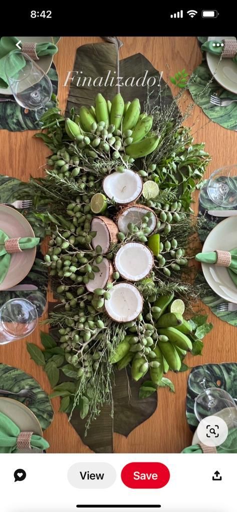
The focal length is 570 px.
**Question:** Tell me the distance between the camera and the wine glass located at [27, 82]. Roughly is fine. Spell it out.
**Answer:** One hundred fifty-six centimetres

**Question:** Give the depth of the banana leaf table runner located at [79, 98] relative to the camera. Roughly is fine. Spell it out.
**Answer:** One hundred sixty-four centimetres

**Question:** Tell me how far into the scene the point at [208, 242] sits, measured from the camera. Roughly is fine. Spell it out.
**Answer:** One hundred fifty-eight centimetres

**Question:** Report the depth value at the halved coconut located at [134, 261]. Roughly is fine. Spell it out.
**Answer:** One hundred forty-eight centimetres

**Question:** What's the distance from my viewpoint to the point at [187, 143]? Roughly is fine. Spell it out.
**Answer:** One hundred sixty-two centimetres

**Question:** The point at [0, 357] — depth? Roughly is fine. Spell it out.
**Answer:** One hundred sixty centimetres

